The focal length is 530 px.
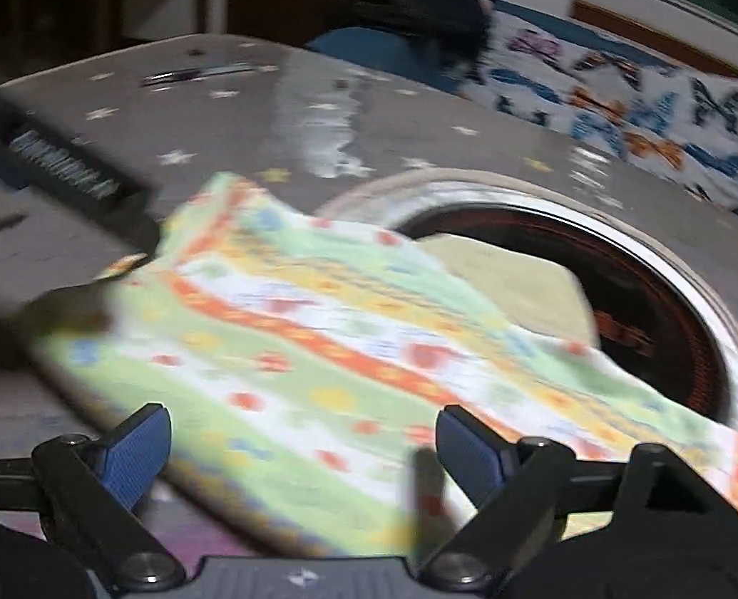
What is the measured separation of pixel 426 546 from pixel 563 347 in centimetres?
13.7

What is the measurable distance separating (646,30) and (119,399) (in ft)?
7.839

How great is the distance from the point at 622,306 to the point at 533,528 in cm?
28.6

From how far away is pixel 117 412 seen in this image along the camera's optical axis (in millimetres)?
170

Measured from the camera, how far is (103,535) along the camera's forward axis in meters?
0.059

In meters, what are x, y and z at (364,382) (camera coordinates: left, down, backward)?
(0.001, 0.031, -0.199)

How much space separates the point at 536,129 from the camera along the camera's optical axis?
56.5cm

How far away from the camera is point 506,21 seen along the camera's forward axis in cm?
173.6

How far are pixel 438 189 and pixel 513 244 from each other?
76 millimetres

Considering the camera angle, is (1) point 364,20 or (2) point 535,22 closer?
(1) point 364,20

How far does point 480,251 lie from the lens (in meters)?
0.327

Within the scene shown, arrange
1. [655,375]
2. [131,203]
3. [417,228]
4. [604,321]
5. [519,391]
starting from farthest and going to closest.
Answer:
[417,228], [604,321], [655,375], [519,391], [131,203]

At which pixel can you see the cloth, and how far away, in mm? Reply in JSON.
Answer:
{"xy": [375, 355], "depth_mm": 210}

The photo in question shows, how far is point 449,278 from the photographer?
0.260 meters

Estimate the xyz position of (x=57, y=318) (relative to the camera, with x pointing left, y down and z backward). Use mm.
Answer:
(127, 8, -192)

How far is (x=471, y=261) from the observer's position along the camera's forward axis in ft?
1.032

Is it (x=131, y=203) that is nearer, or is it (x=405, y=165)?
(x=131, y=203)

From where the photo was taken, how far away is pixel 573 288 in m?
0.317
